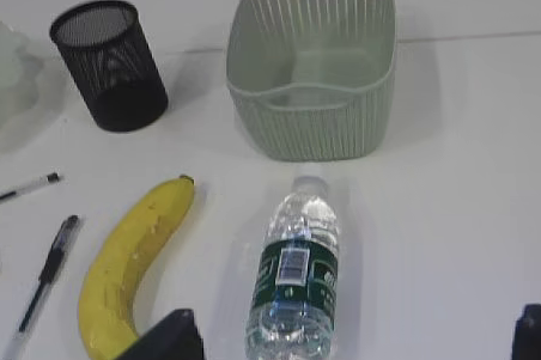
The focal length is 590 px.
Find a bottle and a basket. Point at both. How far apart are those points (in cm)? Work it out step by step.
Bottle: at (289, 334), depth ≈ 38.9 cm
Basket: at (312, 44), depth ≈ 67.2 cm
Gap across the image ≈ 26.7 cm
Depth gap = 67.2 − 38.9 = 28.3 cm
Distance = √(gap across the image² + depth gap²) = √(26.7² + 28.3²) = 38.9 cm
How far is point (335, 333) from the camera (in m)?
0.447
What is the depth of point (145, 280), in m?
0.491
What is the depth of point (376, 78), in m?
0.641
